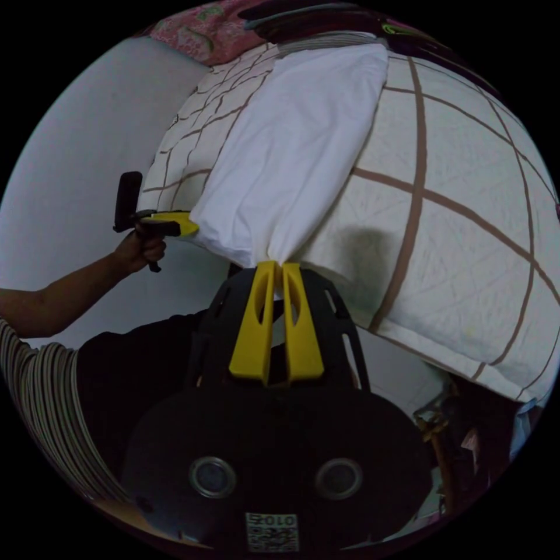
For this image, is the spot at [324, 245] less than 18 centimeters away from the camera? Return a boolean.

False

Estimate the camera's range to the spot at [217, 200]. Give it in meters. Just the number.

0.290

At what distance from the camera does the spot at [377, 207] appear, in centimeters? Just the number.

19.3

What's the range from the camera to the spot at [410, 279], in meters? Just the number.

0.178

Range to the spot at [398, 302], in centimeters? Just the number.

19.5

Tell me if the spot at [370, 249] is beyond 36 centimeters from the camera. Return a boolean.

False

